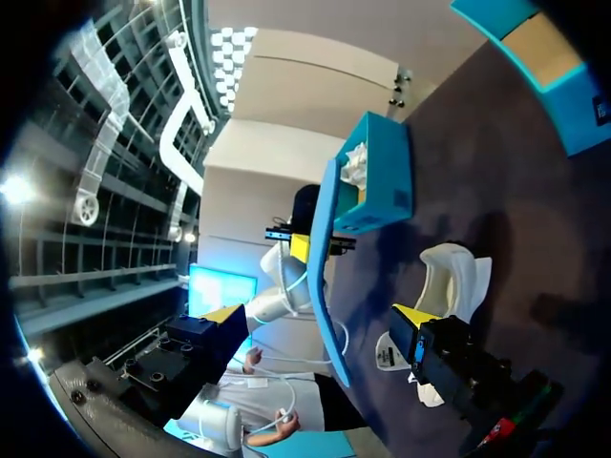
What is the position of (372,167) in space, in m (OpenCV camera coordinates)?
(0.131, -0.164, 0.458)

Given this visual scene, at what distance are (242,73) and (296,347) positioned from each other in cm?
313.3

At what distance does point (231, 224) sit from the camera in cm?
184.4

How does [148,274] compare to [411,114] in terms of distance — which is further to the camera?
[148,274]

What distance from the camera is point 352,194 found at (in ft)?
2.76

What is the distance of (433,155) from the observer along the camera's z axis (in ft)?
1.32

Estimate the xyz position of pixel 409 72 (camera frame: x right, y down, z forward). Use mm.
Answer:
(1081, -1942, 1641)

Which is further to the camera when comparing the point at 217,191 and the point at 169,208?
the point at 169,208

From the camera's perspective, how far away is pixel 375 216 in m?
0.52

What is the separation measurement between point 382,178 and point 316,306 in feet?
1.24

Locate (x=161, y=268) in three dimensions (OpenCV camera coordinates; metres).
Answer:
(-4.672, 1.005, 4.592)

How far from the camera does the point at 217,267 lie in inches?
74.04

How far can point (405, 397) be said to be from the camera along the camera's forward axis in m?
0.32

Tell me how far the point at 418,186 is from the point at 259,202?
5.169 ft

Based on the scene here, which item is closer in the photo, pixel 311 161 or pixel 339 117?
pixel 311 161

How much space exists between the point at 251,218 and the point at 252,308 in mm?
1422

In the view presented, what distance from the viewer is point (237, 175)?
1649mm

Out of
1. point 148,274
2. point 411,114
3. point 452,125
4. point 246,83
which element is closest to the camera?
point 452,125

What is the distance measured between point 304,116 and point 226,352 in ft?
7.73

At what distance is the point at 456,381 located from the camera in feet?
0.13

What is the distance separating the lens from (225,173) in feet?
5.34

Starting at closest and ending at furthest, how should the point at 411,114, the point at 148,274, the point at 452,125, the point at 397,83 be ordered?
the point at 452,125 → the point at 411,114 → the point at 397,83 → the point at 148,274

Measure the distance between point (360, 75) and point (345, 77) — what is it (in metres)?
0.19
